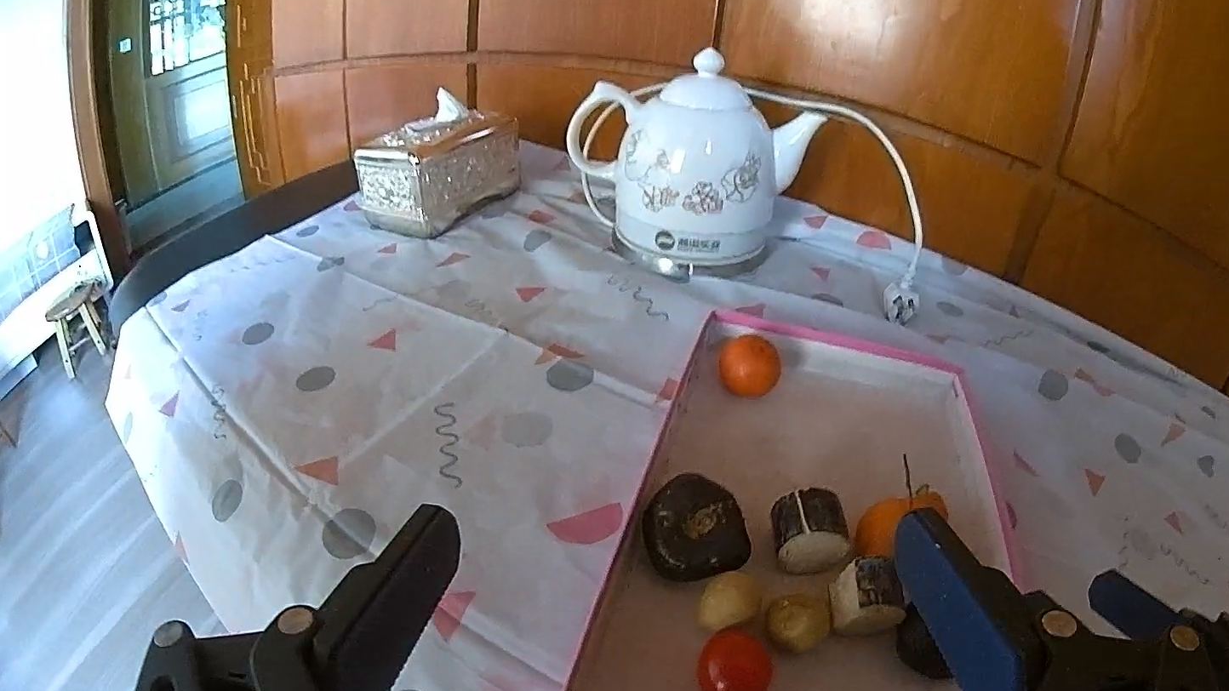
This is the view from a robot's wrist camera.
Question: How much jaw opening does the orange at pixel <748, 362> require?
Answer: 3.8 cm.

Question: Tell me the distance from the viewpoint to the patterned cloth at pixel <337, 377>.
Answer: 30.4 cm.

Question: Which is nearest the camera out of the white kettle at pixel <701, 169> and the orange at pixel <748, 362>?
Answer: The orange.

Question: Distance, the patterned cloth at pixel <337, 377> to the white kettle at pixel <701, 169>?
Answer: 31.8 cm.

